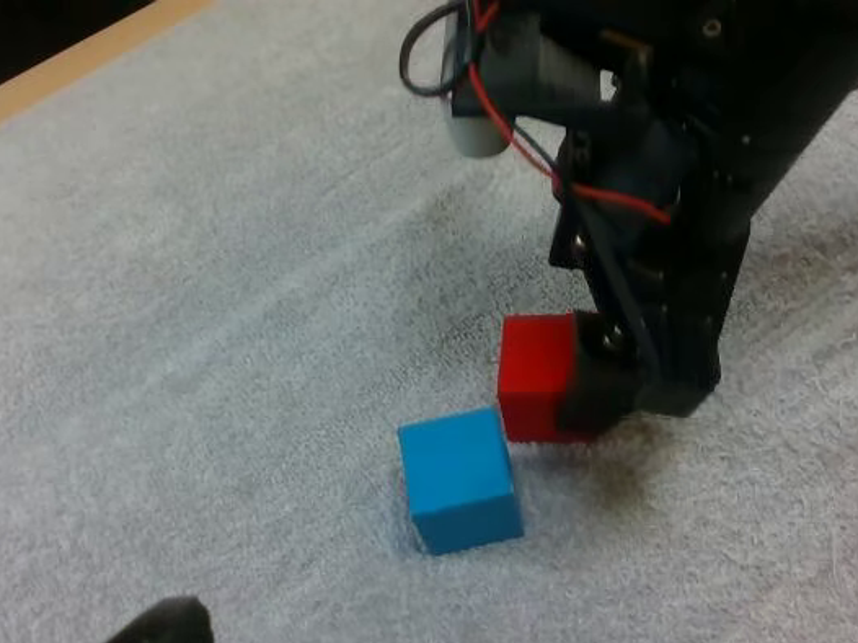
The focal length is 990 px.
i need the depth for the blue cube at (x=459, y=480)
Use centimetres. 36 centimetres
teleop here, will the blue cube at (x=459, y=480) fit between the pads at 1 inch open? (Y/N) N
